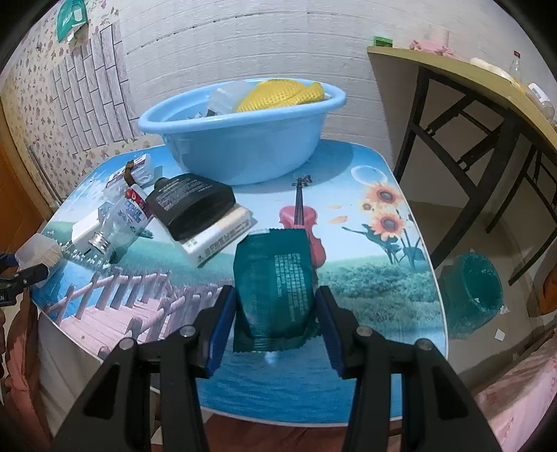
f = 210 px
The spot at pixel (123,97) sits 591mm from the camera.
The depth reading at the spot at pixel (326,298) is 102mm.
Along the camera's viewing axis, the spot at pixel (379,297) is 141mm out.
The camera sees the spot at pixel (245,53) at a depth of 508mm.
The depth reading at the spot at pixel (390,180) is 241mm.
